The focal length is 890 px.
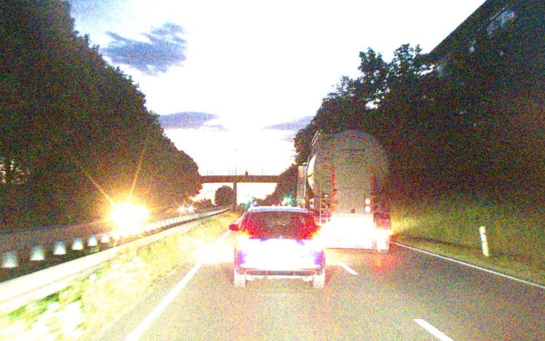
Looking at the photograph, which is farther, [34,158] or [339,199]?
[34,158]

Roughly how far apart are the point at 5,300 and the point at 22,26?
52131 mm

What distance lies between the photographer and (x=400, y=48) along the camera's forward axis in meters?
63.7

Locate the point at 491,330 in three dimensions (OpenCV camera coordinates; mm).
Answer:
(2733, 1906, 11007)

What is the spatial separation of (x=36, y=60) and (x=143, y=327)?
4882 centimetres

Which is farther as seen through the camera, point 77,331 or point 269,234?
point 269,234

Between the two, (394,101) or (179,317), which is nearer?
(179,317)

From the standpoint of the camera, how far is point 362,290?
16034 millimetres

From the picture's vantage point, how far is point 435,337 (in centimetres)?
1030

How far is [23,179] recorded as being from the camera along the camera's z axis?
2605 inches

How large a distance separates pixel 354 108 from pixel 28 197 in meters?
25.4

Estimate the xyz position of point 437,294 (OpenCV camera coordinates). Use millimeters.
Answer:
(2848, 2043, 15247)

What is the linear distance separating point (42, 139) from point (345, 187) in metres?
33.4

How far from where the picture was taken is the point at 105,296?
37.0ft

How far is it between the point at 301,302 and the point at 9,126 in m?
41.9

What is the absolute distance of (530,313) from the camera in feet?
42.2

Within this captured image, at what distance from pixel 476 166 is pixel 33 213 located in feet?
112

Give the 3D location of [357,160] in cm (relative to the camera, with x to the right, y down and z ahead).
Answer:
(266, -29, 2790)

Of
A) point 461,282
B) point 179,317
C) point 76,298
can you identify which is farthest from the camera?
point 461,282

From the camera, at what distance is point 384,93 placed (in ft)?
212

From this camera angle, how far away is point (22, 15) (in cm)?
5454

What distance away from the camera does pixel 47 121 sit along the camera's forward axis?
183 ft

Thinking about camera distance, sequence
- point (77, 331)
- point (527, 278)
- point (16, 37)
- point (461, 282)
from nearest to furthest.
point (77, 331) < point (461, 282) < point (527, 278) < point (16, 37)
